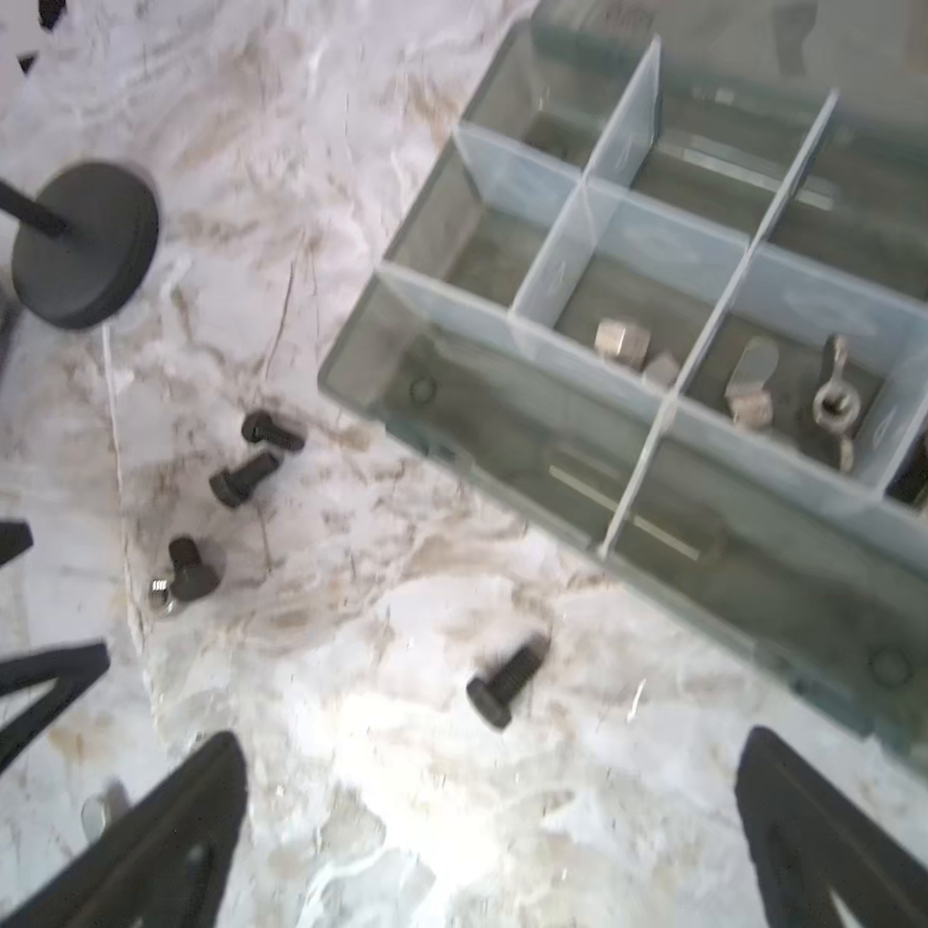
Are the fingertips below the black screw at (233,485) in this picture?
Yes.
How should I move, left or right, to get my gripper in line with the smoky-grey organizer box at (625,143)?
Hmm, right.
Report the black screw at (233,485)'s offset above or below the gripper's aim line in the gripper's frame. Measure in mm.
The gripper should go 52 mm down.
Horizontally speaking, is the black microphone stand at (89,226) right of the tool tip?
No
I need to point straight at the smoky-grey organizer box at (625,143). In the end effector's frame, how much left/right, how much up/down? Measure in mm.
Move 58 mm right and 103 mm up.
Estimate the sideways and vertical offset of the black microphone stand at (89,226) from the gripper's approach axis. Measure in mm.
Move 273 mm left and 63 mm up.
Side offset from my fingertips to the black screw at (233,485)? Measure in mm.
About 145 mm left.
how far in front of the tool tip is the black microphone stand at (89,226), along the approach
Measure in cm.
31.2 cm along the approach axis.
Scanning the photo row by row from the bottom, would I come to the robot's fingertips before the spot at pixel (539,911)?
No.
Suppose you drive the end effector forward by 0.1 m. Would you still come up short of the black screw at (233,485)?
Yes
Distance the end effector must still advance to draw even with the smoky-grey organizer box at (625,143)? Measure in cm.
Approx. 20.9 cm.
